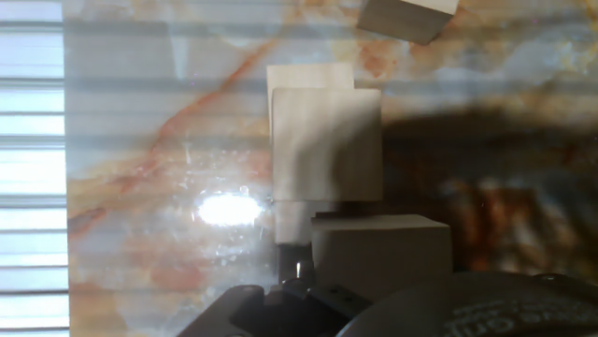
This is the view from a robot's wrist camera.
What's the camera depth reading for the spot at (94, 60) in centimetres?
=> About 33.1cm.
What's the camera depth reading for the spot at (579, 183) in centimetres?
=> About 35.2cm.
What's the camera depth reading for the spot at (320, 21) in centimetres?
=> About 34.6cm.
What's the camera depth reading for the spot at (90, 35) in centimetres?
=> About 33.2cm.
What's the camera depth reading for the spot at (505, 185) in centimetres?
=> About 34.8cm.
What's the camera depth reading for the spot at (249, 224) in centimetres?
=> About 33.1cm.
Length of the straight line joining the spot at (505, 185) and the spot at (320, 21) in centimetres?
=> About 20.3cm.
